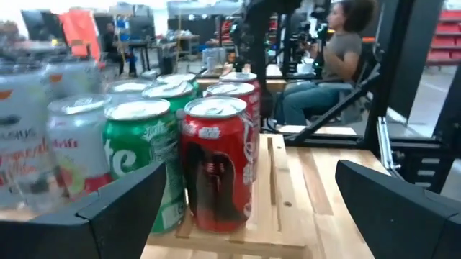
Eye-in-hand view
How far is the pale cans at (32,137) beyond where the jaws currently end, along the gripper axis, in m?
0.110 metres from the fingertips.
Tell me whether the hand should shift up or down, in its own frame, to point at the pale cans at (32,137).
To aim directly at the pale cans at (32,137), the end effector must shift, in its own frame, down.
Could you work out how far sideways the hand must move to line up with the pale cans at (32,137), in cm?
20.2 centimetres to the left to line up with the pale cans at (32,137).
